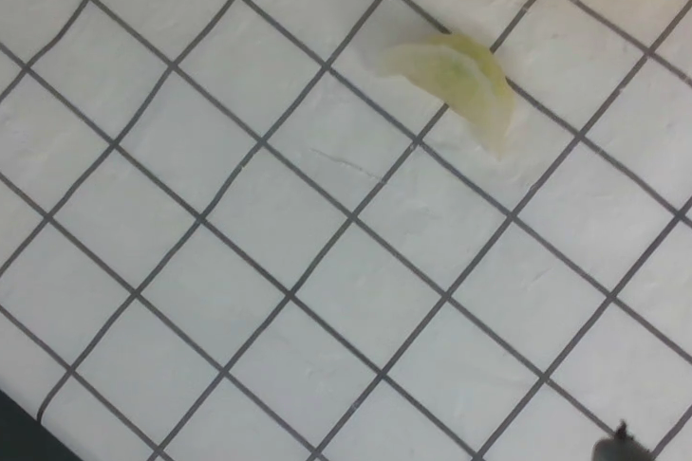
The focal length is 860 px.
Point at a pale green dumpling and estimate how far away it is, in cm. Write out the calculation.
Position in the image: (454, 78)
Opposite edges: (409, 43), (514, 118)
Size in the image = √((514 - 409)² + (118 - 43)²) = 129 px
Actual size ≈ 5.0 cm
Depth = focal length × actual size / size in the image = 860 × 5.0 / 129 = 33.3 cm
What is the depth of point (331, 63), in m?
0.351
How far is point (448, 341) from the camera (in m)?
0.336
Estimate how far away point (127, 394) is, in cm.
35.1
